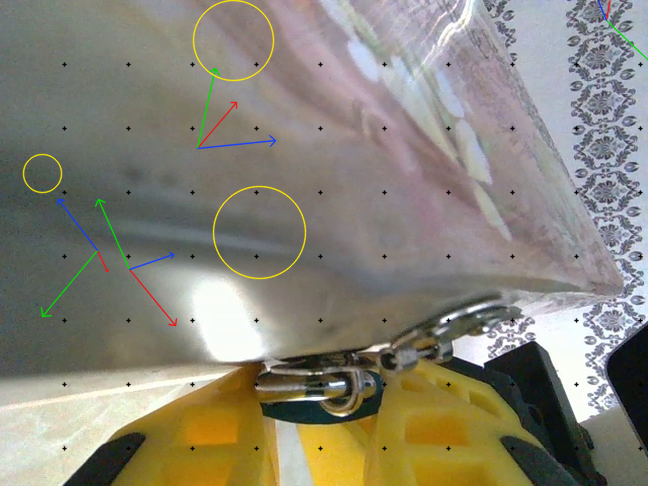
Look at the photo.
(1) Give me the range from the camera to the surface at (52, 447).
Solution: 14.0 cm
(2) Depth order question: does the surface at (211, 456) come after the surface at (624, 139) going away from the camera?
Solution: no
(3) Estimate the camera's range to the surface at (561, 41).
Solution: 54.4 cm
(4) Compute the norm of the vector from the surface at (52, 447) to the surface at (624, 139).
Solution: 66.3 cm
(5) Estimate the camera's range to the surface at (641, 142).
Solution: 51.2 cm
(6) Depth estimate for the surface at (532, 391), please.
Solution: 14.4 cm
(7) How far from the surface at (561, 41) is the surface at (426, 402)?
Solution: 64.8 cm
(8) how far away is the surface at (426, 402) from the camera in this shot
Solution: 7.4 cm
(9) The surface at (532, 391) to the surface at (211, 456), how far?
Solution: 12.9 cm
